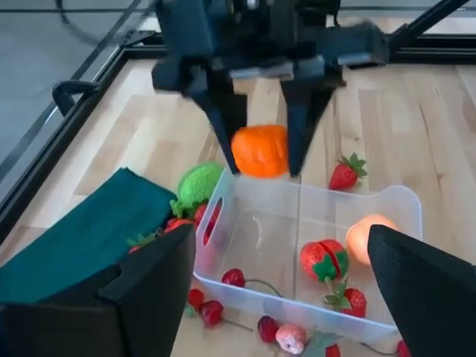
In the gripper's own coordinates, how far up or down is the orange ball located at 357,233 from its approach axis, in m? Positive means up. -0.106
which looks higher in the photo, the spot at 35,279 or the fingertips the fingertips
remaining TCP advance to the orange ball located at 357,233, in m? 0.193
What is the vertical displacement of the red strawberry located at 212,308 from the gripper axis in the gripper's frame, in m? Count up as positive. -0.168
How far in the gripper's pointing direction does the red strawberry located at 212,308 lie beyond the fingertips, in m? 0.155
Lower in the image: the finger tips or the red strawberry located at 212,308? the red strawberry located at 212,308
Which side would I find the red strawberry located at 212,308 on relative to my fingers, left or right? left
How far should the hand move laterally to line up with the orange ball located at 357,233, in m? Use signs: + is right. 0.095
